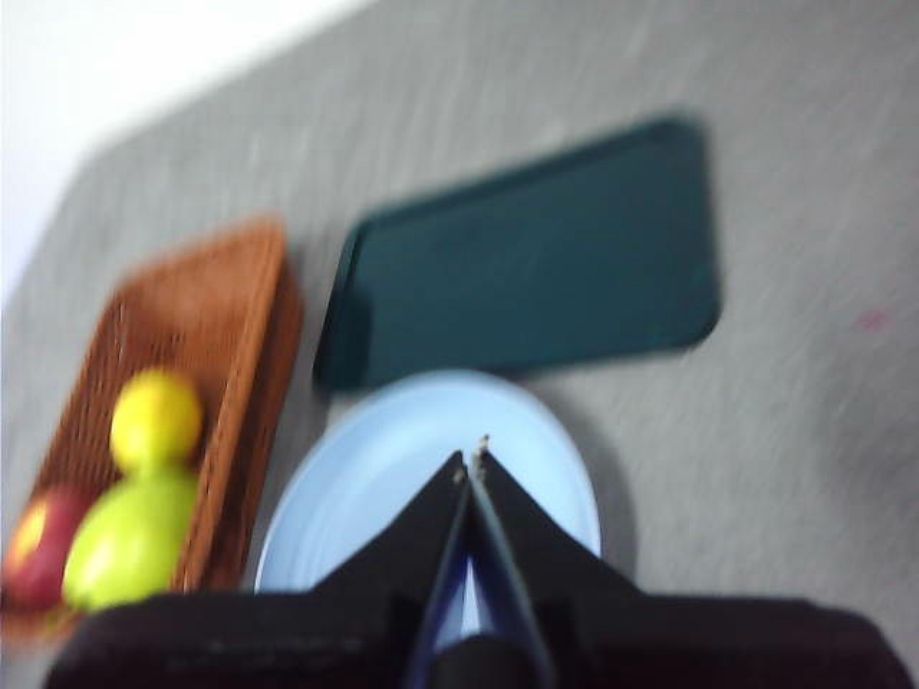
Query: Would an arrow drawn from the gripper pointing away from the lemon aim to the left or right?
Result: right
Query: Were the lemon dragged directly away from the gripper, would it drift right or left in this view?
Result: left
